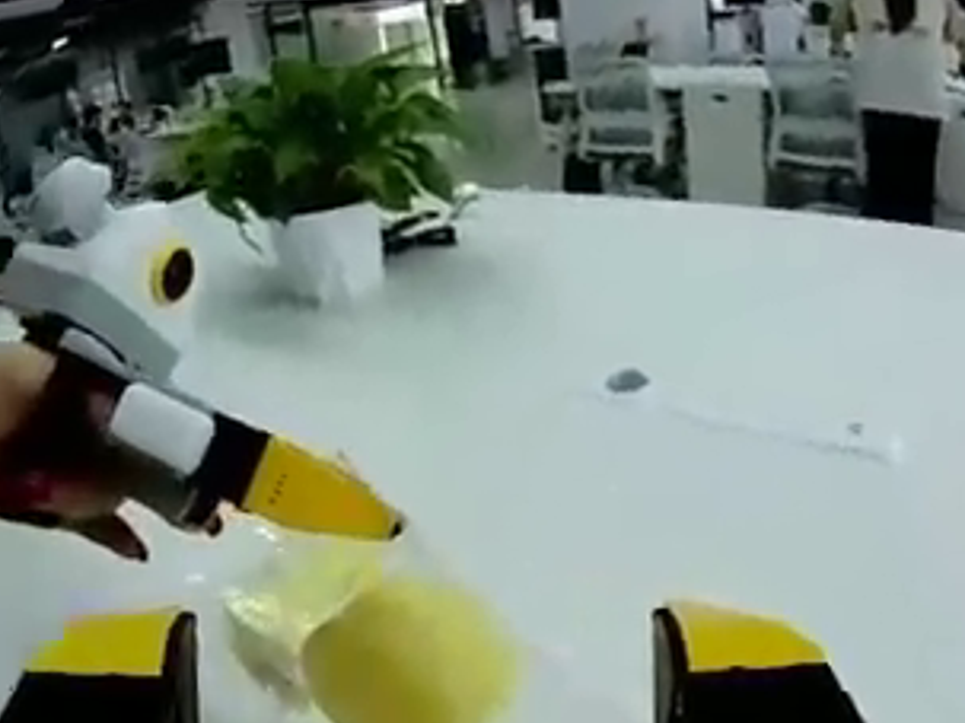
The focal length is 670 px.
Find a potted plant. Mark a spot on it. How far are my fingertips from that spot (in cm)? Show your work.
Where the fingertips would meet: pixel (480, 596), depth ≈ 12.8 cm
Potted plant: pixel (326, 144), depth ≈ 78.8 cm
Ahead = object depth - fingertip depth = 78.8 - 12.8 = 66.0 cm
Right of the fingertips ≈ -13.0 cm
Down from the fingertips ≈ -26.9 cm
Distance = √(ahead² + right² + down²) = √(66.0² + (-13.0)² + (-26.9)²) = 72.4 cm
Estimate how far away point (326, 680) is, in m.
0.222
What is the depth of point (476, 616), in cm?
22.2
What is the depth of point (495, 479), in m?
0.495
